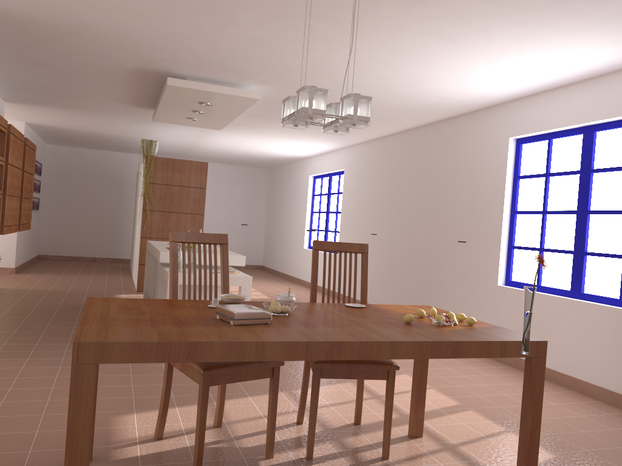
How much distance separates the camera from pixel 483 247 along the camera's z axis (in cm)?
546

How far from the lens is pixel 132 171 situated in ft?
40.2

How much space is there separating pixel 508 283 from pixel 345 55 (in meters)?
2.67

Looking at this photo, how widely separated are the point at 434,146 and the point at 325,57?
2534 mm

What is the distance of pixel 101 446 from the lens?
8.53ft

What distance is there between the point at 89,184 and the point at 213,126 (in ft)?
20.0

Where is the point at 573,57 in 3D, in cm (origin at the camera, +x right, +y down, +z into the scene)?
(189, -127, 388)

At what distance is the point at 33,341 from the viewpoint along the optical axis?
451 centimetres

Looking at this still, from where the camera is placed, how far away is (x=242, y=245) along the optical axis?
43.3ft

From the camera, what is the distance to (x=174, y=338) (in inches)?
68.6

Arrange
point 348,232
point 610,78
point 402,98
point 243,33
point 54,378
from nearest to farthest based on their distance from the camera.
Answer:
point 54,378 → point 243,33 → point 610,78 → point 402,98 → point 348,232

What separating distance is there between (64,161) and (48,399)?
976 centimetres

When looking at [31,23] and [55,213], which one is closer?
[31,23]

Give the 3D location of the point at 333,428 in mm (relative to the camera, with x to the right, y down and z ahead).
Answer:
(129, 1113, 3059)

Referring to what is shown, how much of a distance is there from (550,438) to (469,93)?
10.3 ft

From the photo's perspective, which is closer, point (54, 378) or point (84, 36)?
point (54, 378)

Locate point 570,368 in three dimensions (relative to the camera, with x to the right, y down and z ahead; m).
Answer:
(2.09, 1.09, 4.34)

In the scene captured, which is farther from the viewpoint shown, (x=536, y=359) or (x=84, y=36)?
(x=84, y=36)

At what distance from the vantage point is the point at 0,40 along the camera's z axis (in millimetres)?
4505

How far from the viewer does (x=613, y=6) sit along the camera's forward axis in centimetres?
303

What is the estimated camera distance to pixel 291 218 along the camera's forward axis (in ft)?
37.6

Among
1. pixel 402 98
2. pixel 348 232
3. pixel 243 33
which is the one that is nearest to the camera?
pixel 243 33

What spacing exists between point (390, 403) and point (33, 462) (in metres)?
1.66
